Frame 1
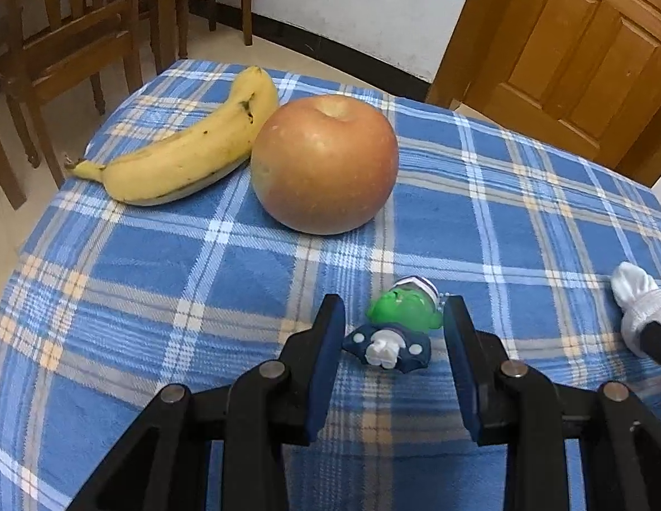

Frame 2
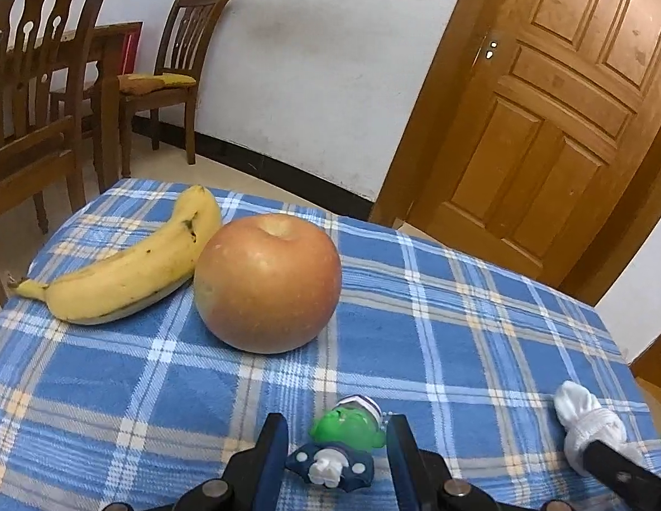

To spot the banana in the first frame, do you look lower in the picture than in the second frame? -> no
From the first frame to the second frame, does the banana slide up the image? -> no
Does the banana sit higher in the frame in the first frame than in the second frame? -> yes
